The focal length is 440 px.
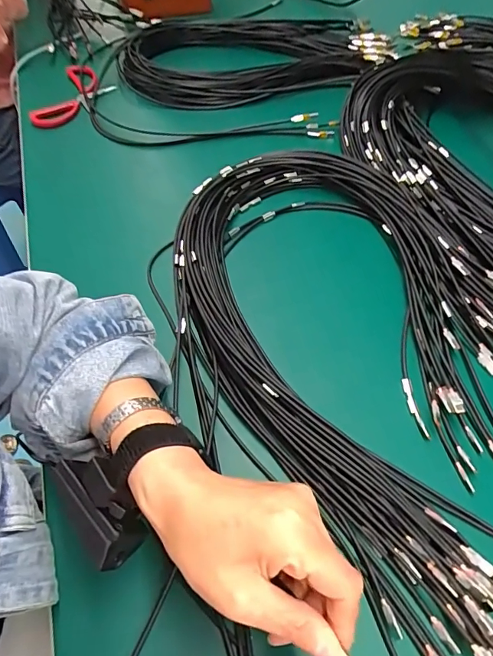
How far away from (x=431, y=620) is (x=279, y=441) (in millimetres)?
163

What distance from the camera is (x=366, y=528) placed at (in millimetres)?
338

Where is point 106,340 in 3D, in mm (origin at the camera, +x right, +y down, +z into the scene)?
(-107, 10, 333)

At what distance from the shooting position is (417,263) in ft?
1.605

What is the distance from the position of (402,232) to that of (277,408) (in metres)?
0.273

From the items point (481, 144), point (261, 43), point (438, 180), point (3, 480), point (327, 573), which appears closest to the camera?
point (327, 573)

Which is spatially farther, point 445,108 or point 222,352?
point 445,108

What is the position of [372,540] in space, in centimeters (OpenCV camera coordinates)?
(9.6, 16.2, 33.5)

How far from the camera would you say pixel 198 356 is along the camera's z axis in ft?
1.395

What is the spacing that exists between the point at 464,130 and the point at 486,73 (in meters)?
0.093

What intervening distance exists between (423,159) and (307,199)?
0.155 meters

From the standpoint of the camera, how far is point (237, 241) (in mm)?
522

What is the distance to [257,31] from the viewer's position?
79.3cm

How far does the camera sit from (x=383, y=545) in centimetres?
33.0

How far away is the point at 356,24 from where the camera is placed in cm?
82.2

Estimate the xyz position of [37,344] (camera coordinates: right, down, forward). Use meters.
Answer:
(-0.154, 0.012, 0.324)

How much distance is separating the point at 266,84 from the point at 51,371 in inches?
23.69

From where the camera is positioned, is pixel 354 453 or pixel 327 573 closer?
pixel 327 573

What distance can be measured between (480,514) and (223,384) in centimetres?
23.6

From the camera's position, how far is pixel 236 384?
1.312 ft

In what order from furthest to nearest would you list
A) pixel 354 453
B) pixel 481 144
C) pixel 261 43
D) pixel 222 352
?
pixel 261 43 → pixel 481 144 → pixel 222 352 → pixel 354 453

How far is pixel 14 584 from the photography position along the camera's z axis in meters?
0.270

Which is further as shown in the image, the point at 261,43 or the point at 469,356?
the point at 261,43
